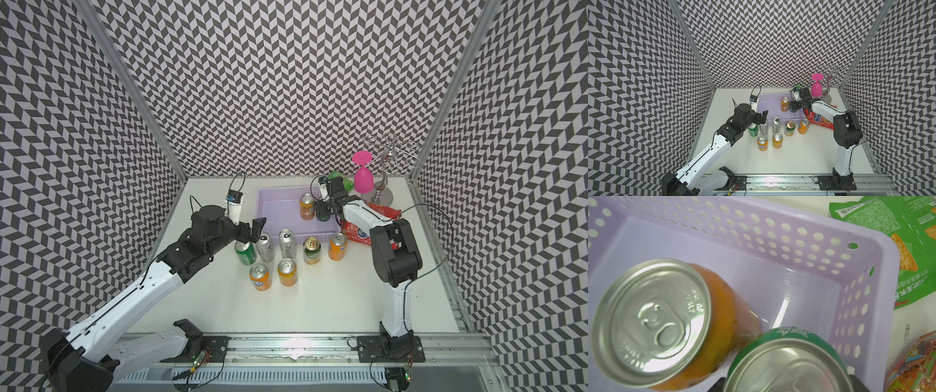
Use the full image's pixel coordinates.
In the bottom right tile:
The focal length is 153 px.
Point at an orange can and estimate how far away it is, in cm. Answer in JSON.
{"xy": [651, 321], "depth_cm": 7.6}
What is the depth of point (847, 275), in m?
0.173
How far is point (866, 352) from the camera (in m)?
0.109
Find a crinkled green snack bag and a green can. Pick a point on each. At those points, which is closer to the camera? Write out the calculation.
Crinkled green snack bag: at (907, 240), depth ≈ 18.0 cm
Green can: at (788, 378), depth ≈ 6.7 cm
Compare the depths: 6.7 < 18.0
Answer: green can
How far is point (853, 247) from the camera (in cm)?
13.6
